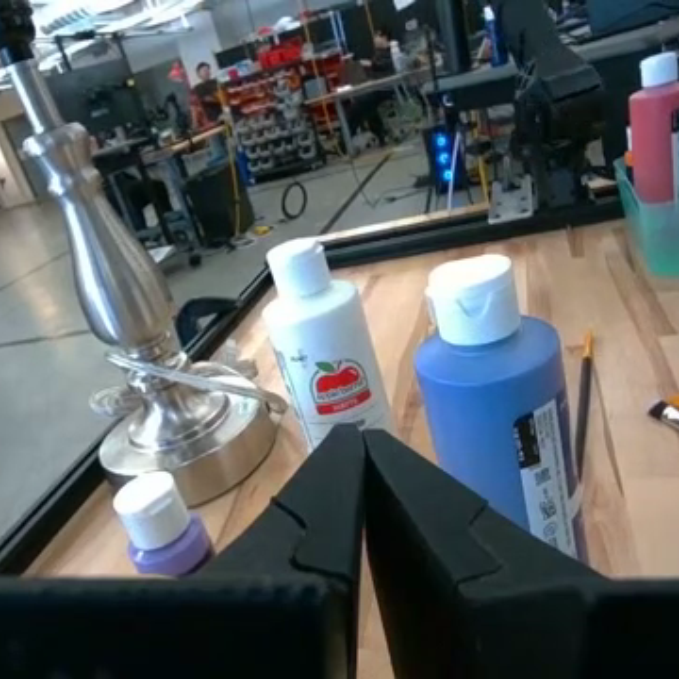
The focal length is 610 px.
Q1. If the smaller bottle at [168, 536] tows the white cap at [470, 291] behind it, which way is the pair heading in the image, left or right?
A1. left

Q2. To drag a selection box from the center of the white cap at [470, 291] to the center of the smaller bottle at [168, 536] in top-origin pixel coordinates, would the y displacement be negative or positive?
A2. positive

Q3. After rotating the picture a whole turn, is the smaller bottle at [168, 536] on the right or left of the white cap at [470, 291]?
A3. left

Q4. With a dark bar growing down from the image's top, would the smaller bottle at [168, 536] stay uncovered longer than the blue bottle at [491, 364]?
A4. yes

Q5. If a robot cleared objects in order of distance from the camera, nearest first, would the white cap at [470, 291] be cleared before the smaller bottle at [168, 536]?
A5. yes

Q6. Sorting items by how far they are from the camera, closest first, does the white cap at [470, 291] come after the smaller bottle at [168, 536]?
A6. no

